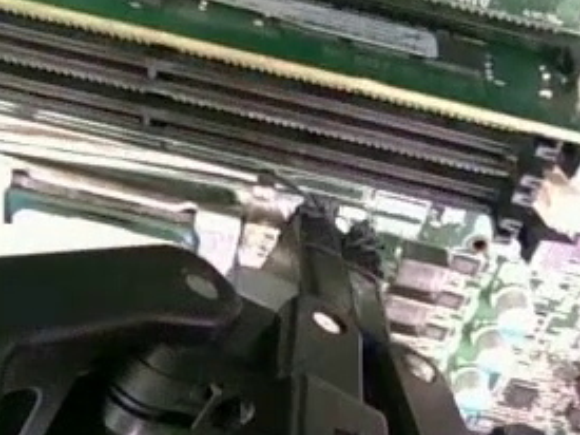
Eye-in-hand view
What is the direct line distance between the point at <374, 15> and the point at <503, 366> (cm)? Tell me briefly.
The distance is about 8.8 centimeters.
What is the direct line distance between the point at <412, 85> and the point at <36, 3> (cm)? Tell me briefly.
The distance is about 5.6 centimeters.
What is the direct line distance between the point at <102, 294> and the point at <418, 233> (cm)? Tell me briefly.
The distance is about 9.6 centimeters.
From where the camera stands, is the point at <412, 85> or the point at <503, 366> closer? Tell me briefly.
the point at <412, 85>
